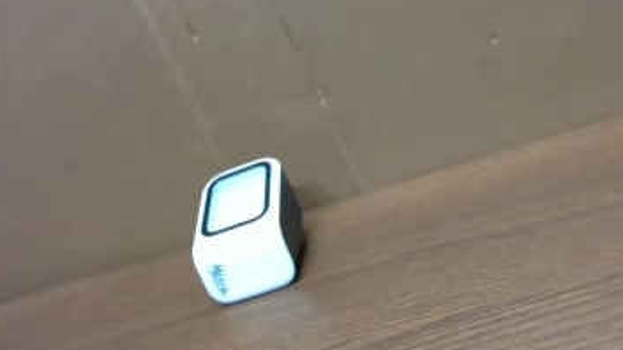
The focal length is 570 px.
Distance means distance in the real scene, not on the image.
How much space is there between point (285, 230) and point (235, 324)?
0.094 m

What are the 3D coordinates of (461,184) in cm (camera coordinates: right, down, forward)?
(15.5, 1.0, 57.3)

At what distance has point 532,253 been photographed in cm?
41.7

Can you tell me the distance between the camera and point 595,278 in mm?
362

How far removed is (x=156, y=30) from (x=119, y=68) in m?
0.066

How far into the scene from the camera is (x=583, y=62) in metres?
0.546

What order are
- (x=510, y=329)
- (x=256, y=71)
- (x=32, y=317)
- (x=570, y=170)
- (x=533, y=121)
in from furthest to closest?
(x=32, y=317) → (x=256, y=71) → (x=533, y=121) → (x=570, y=170) → (x=510, y=329)

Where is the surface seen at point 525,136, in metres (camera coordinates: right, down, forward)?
(0.230, -0.041, 0.591)

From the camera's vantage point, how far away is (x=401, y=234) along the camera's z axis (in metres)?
0.535

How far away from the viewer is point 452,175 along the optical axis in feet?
1.968

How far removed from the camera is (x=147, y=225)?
760mm

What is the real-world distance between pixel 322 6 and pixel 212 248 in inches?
10.32

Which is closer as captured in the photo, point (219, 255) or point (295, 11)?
point (219, 255)

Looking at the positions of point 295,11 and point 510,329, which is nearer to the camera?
point 510,329

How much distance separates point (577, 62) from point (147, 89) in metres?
0.466

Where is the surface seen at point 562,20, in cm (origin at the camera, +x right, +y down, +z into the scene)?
(24.5, -15.2, 53.5)

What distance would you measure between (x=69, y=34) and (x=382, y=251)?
421 mm

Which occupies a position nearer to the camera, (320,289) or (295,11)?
(320,289)

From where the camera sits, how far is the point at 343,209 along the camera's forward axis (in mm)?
646

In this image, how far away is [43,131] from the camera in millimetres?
737

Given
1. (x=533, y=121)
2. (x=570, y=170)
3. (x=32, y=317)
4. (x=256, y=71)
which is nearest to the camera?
(x=570, y=170)

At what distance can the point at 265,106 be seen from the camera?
0.651 metres

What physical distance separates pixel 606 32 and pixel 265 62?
1.147ft
